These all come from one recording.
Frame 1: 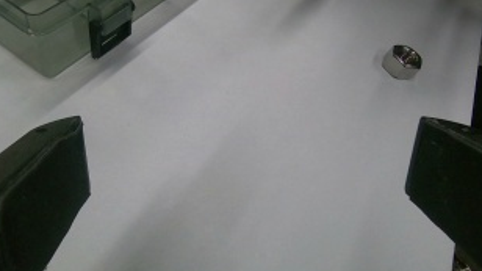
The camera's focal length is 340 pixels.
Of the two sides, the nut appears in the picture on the right.
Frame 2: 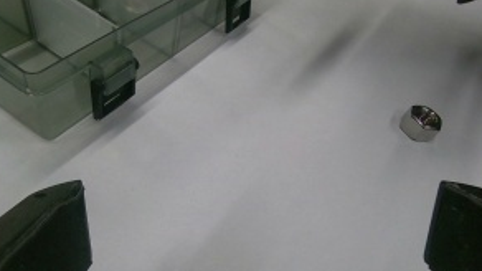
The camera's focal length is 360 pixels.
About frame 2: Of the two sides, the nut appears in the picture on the right.
